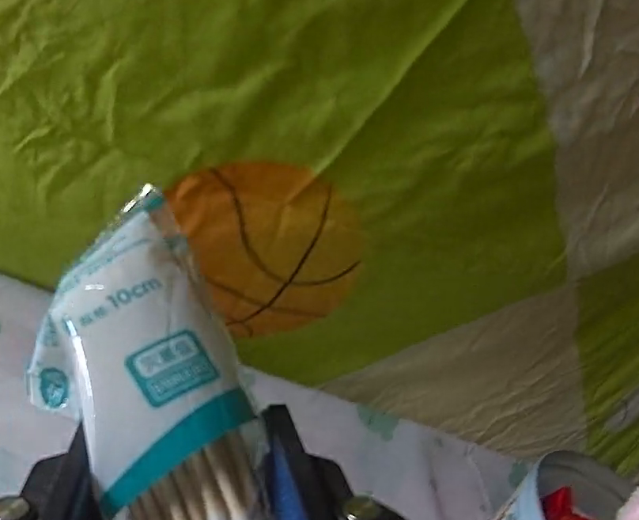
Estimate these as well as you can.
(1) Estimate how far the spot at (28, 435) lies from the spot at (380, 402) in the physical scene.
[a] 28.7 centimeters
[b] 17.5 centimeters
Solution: a
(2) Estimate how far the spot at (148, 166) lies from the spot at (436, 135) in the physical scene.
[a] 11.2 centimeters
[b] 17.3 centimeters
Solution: b
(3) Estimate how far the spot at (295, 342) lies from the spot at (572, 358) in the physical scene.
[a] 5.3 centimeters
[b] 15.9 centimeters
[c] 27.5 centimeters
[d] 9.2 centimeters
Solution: c
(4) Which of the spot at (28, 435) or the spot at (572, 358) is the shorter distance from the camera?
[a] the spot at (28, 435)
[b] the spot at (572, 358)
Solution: a
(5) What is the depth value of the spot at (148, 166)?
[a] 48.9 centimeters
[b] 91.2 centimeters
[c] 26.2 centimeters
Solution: c
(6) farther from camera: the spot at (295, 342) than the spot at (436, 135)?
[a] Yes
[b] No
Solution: a
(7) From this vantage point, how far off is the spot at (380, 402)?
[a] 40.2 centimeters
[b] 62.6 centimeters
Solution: a
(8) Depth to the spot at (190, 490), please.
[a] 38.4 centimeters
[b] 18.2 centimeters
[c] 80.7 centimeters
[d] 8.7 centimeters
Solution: d
